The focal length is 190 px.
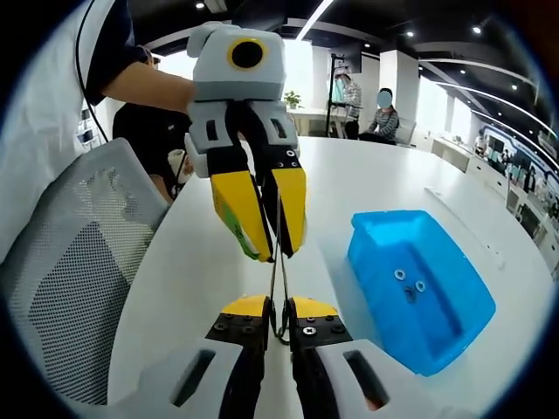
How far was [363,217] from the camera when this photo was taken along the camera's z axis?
7.08 inches

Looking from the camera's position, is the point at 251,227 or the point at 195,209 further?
the point at 195,209

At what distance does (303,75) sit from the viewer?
3.01 metres

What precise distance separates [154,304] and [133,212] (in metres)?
0.16

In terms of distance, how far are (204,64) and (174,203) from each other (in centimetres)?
25.7

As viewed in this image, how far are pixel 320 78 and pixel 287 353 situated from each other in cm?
421.5

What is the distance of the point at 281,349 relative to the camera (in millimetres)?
119

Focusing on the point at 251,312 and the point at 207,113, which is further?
the point at 207,113

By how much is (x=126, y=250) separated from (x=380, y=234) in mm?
331

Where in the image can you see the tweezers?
(279, 279)

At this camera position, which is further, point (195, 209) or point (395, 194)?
point (395, 194)

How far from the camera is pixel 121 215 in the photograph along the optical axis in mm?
194

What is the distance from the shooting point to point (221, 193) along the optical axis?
0.09 metres

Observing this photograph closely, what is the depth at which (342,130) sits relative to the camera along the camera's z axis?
82.52 inches

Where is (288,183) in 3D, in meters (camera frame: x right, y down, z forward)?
(0.004, -0.017, 0.103)

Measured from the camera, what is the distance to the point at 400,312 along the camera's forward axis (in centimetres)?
10.1

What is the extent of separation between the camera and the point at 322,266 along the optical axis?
19.2 centimetres

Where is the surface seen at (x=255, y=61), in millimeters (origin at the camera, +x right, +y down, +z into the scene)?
(-19, -114, 102)
